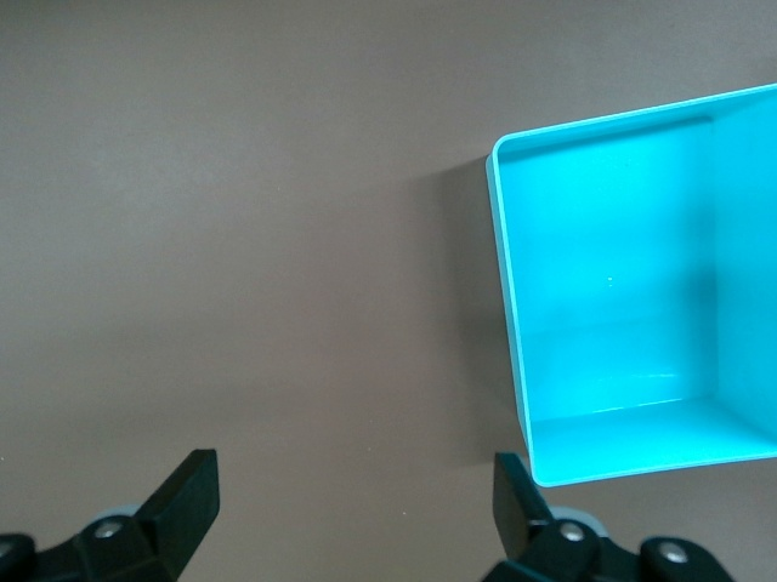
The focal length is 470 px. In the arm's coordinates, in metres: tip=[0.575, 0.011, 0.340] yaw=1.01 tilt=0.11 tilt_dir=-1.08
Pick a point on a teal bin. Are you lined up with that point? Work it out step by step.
Teal bin: at (635, 218)
Going straight down, the gripper lands at: (395, 281)
Offset right in the picture ≈ 0.245 m
Offset up in the picture ≈ 0.064 m
Picture right, in the arm's axes = (cos(yaw), sin(yaw)) = (cos(1.01), sin(1.01)) = (0.532, 0.847)
Picture up, in the arm's axes = (-sin(yaw), cos(yaw)) = (-0.847, 0.532)
Move = offset right × picture right + offset up × picture up = 0.245 × (0.532, 0.847) + 0.064 × (-0.847, 0.532) = (0.076, 0.242) m
New position = tip + move = (0.575, 0.011) + (0.076, 0.242) = (0.651, 0.253) m
Distance to move = √(0.076² + 0.242²) = 0.254 m
Lined up (within 0.02 m)? 0.254 ≥ 0.02, so no
